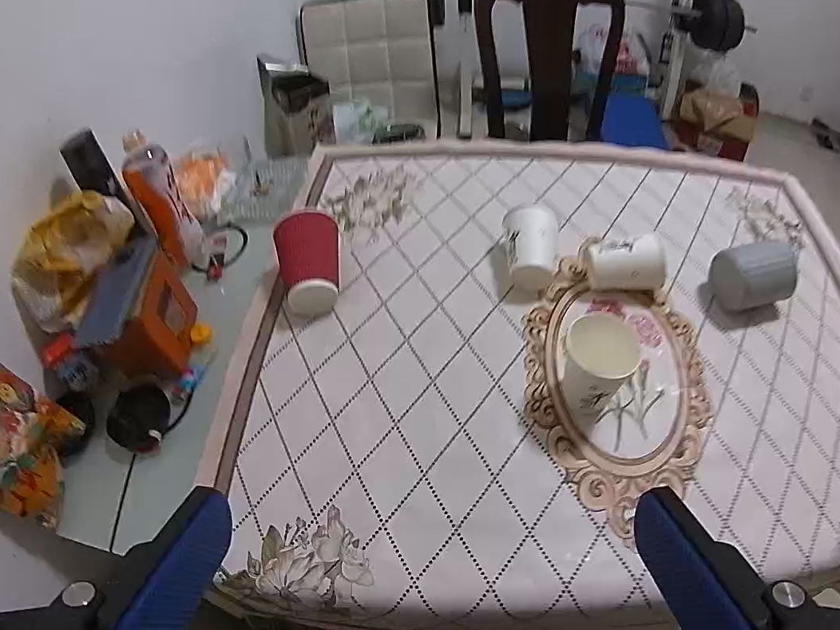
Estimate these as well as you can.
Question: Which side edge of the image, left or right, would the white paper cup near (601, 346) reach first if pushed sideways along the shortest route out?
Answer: Right

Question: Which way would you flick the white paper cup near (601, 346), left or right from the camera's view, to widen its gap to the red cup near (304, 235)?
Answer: Right

